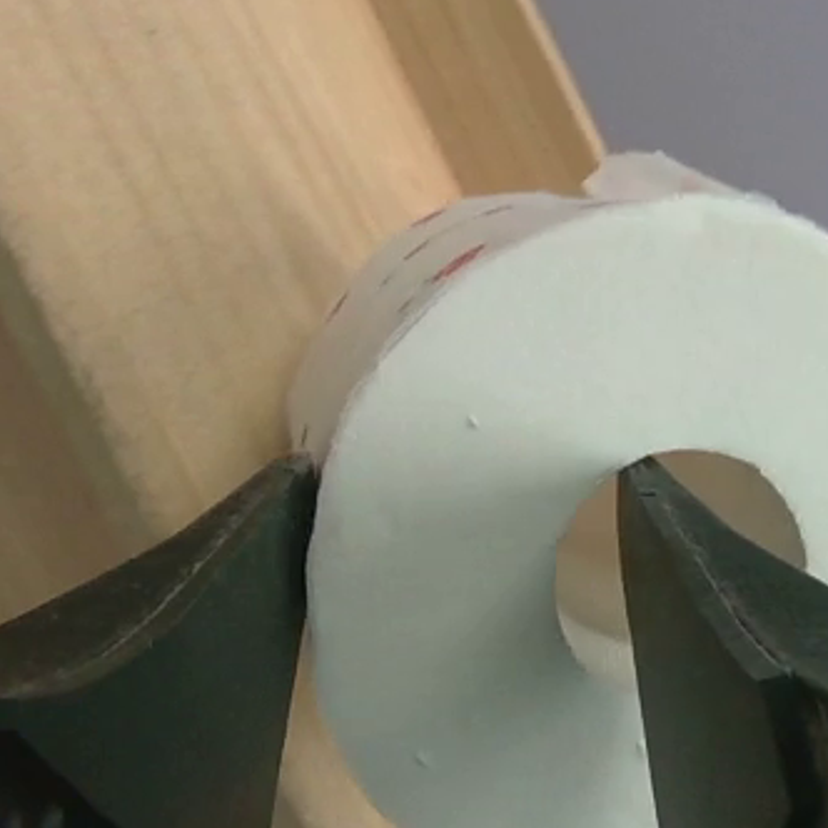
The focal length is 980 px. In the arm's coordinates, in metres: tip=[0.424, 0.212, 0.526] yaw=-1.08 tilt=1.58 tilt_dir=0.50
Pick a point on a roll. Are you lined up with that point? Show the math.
Roll: pixel (537, 340)
Spot straight below the gripper: (463, 474)
Offset right in the picture ≈ -0.011 m, ignoring height (the point only appears right of the landing spot because of the viewpoint)
Offset up in the picture ≈ 0.006 m
Picture right, in the arm's axes = (cos(yaw), sin(yaw)) = (cos(-1.08), sin(-1.08)) = (0.471, -0.882)
Picture up, in the arm's axes = (-sin(yaw), cos(yaw)) = (0.882, 0.471)
Move = offset right × picture right + offset up × picture up = -0.011 × (0.471, -0.882) + 0.006 × (0.882, 0.471) = (0.000, 0.013) m
Target = tip + move = (0.424, 0.212) + (0.000, 0.013) = (0.424, 0.225) m
Distance to move = √(0.000² + 0.013²) = 0.013 m
Lined up (within 0.02 m)? 0.013 < 0.02, so yes
